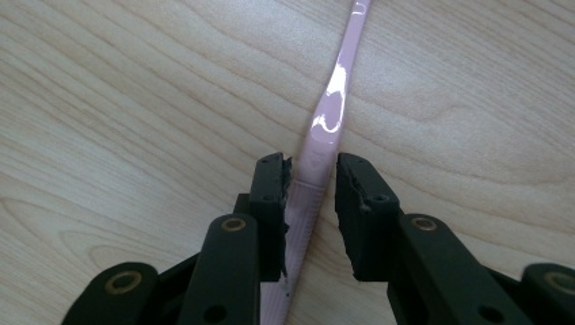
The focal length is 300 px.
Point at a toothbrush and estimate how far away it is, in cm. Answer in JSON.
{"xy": [318, 153], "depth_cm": 9.9}
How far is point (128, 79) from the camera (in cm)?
12.0
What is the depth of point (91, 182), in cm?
12.7
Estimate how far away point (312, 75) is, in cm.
11.3
